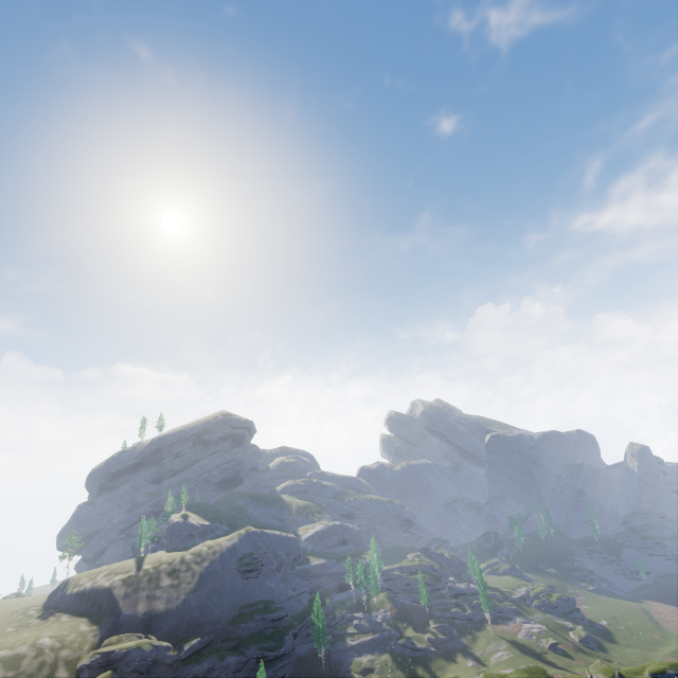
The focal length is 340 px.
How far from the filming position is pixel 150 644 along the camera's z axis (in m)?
67.3

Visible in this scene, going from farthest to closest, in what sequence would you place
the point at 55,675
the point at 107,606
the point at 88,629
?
the point at 107,606 > the point at 88,629 > the point at 55,675

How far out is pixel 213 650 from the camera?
7494 centimetres

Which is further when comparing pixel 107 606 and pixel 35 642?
pixel 107 606

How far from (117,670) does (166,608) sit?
1543 cm

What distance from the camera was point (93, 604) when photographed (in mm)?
79625

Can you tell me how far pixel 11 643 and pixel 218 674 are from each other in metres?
40.7

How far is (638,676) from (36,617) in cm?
11634

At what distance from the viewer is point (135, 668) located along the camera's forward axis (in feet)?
209

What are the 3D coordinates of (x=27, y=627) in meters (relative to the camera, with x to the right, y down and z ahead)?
(-67.18, 62.16, 73.00)

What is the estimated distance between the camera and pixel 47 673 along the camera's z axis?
62.0m

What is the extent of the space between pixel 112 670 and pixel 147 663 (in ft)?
19.0

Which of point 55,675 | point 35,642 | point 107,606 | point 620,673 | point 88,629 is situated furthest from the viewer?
point 107,606

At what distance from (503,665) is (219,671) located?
6166 centimetres

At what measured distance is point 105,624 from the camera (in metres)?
73.8

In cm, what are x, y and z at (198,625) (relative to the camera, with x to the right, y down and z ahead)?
(-3240, 6615, 7825)

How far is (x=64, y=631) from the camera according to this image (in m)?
70.9

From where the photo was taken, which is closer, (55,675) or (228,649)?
(55,675)

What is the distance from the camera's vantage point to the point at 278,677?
2985 inches

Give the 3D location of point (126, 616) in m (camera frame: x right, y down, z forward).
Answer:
(-47.31, 61.70, 75.50)

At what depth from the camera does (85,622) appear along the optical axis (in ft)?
244

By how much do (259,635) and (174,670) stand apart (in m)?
18.4

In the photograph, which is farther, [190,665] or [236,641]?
[236,641]
